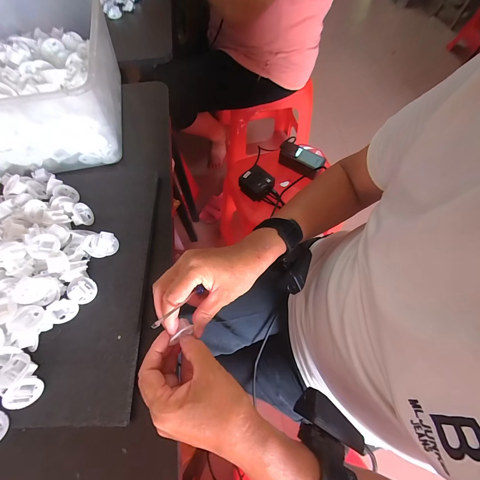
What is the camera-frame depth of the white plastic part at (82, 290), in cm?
32.2
